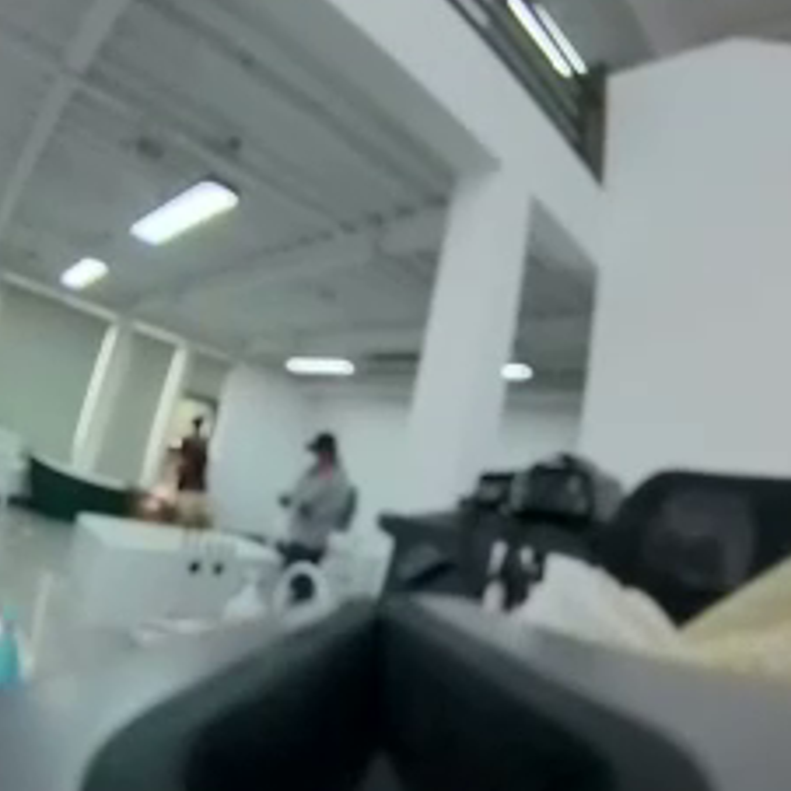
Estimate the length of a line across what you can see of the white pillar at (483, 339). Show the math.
Physical size ≈ 33.3 cm
Endpoints: (426, 329), (516, 346)
Apparent size = sqrt((516 - 426)^2 + (346 - 329)^2) = 92 px
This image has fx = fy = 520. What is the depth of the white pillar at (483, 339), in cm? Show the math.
Distance = focal length * physical size / apparent size = 520 * 33.3 / 92 = 188.2 cm
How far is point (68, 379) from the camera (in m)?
5.255
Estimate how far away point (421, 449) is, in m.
1.779
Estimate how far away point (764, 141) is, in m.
2.145
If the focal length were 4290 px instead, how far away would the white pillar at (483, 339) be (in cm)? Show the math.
Distance = focal length * physical size / apparent size = 4290 * 33.3 / 92 = 1552.8 cm
